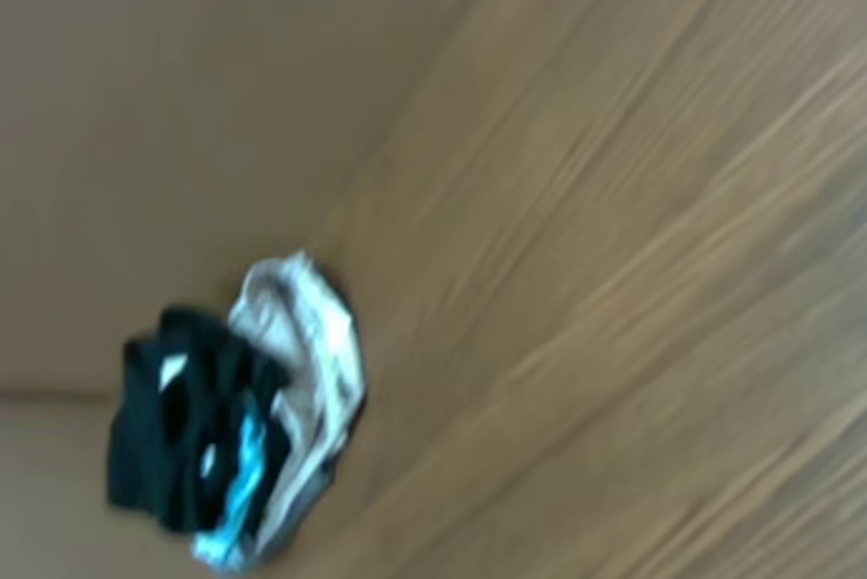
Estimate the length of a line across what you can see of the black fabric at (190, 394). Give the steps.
Physical span ≈ 20.5 cm
Edge pixels: (135, 508), (224, 326)
Span in pixels = √((224 − 135)² + (508 − 326)²) = 203 px
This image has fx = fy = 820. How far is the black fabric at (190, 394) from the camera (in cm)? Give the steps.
Distance = focal length × physical span / span in pixels = 820 × 20.5 / 203 = 82.8 cm
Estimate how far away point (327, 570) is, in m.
0.795
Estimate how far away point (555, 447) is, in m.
0.559
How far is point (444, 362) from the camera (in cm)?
68.9
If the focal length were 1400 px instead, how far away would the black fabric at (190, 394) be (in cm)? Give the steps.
Distance = focal length × physical span / span in pixels = 1400 × 20.5 / 203 = 141.4 cm
